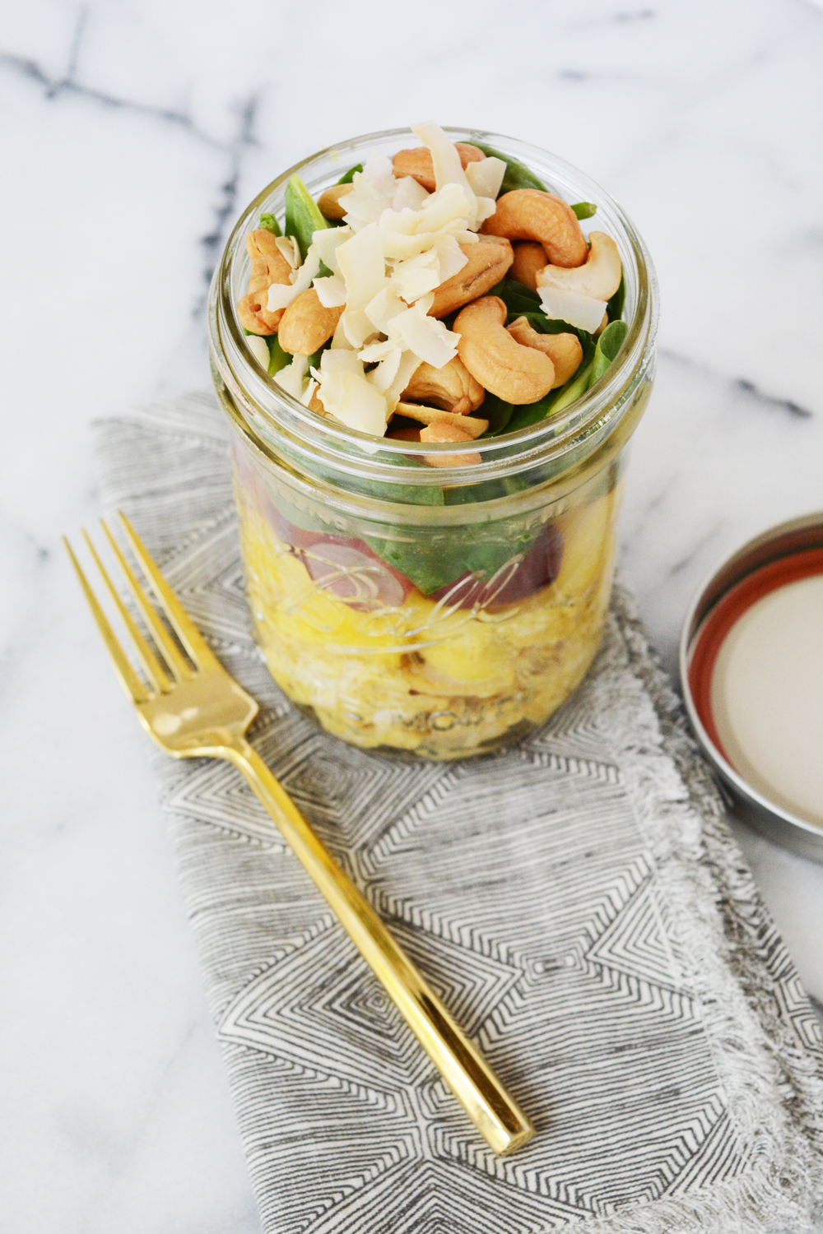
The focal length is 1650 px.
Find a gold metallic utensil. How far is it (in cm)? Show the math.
Pixel: (219, 730)
Edge pixels: (86, 538), (519, 1145)
Span in pixels = √((519 − 86)² + (1145 − 538)²) = 746 px
Physical span ≈ 18.3 cm
Distance = focal length × physical span ÷ span in pixels = 1650 × 18.3 ÷ 746 = 40.5 cm
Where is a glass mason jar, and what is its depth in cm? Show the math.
Pixel: (425, 538)
Edge pixels: (420, 750), (450, 128)
Span in pixels = √((450 − 420)² + (750 − 128)²) = 623 px
Physical span ≈ 13.4 cm
Distance = focal length × physical span ÷ span in pixels = 1650 × 13.4 ÷ 623 = 35.5 cm
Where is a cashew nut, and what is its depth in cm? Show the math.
Pixel: (539, 224)
Edge pixels: (497, 202), (586, 249)
Span in pixels = √((586 − 497)² + (249 − 202)²) = 101 px
Physical span ≈ 2.1 cm
Distance = focal length × physical span ÷ span in pixels = 1650 × 2.1 ÷ 101 = 34.3 cm
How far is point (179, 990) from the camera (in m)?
0.401
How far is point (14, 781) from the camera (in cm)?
42.9
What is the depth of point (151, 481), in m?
0.457
